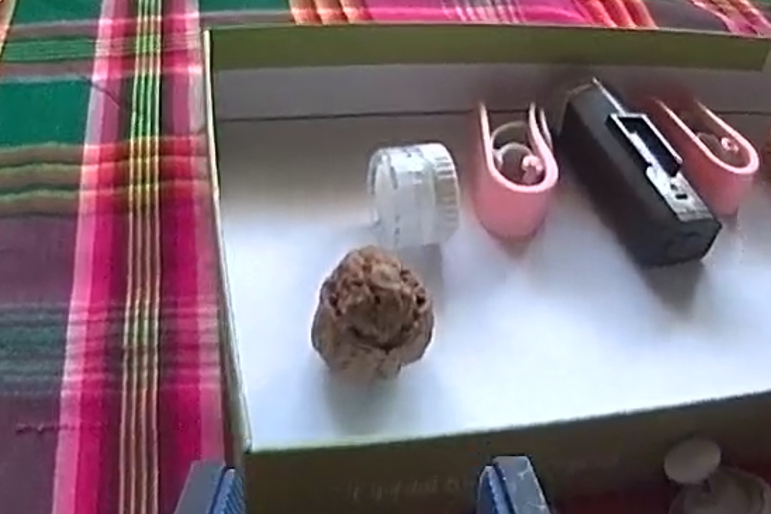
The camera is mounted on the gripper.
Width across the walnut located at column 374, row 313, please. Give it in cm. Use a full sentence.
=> The walnut located at column 374, row 313 is approximately 2.6 cm in width.
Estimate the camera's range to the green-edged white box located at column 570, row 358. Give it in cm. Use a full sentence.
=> The green-edged white box located at column 570, row 358 lies at roughly 21.7 cm from the camera.
